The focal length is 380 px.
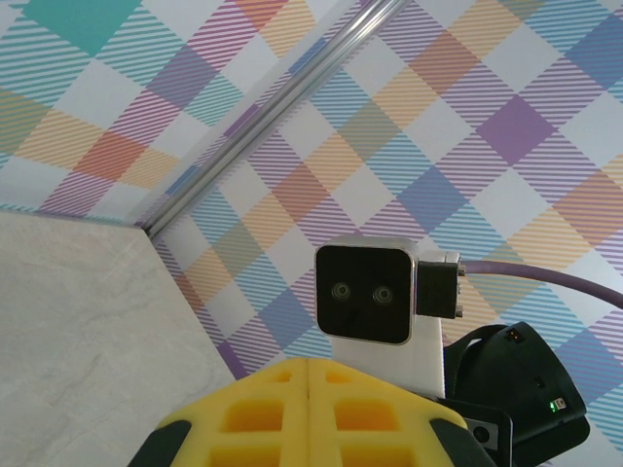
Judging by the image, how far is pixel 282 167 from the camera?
775mm

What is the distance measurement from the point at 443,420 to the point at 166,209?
0.827 meters

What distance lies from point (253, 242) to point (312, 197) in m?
0.155

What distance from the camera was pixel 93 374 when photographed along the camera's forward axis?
0.471m

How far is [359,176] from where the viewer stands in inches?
28.42

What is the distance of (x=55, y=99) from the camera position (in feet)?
1.584

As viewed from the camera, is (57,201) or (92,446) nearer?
(92,446)

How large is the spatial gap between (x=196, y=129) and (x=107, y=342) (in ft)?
1.283

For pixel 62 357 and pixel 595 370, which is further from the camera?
pixel 595 370

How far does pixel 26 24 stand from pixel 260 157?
0.445 meters

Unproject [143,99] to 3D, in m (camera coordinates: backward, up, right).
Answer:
(-0.571, 0.203, -0.244)

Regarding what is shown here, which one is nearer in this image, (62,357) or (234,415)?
(234,415)

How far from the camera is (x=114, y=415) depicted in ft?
1.491

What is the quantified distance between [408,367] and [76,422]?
0.416m

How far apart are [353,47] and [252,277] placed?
0.494 meters

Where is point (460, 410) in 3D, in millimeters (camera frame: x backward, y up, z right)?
(-158, -73, 65)

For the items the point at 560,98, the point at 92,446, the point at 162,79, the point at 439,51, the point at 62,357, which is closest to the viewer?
the point at 92,446

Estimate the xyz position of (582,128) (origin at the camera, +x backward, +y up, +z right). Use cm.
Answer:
(-60.5, 16.9, 44.3)

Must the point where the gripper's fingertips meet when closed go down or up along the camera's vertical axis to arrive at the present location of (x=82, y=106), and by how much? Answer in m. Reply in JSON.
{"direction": "up", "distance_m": 0.209}

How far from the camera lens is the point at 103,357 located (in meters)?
0.499

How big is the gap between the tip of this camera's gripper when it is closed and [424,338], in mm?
83

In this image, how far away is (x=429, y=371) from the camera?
6.33 inches

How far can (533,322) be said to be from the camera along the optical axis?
61.3 centimetres

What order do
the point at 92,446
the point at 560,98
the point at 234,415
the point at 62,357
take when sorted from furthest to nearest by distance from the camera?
the point at 560,98, the point at 62,357, the point at 92,446, the point at 234,415

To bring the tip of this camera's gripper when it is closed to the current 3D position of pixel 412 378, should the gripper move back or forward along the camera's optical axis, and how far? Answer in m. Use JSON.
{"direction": "forward", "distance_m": 0.070}

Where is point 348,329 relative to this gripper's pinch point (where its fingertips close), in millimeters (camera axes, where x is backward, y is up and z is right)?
(-71, -5, 18)

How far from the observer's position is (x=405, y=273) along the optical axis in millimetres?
152
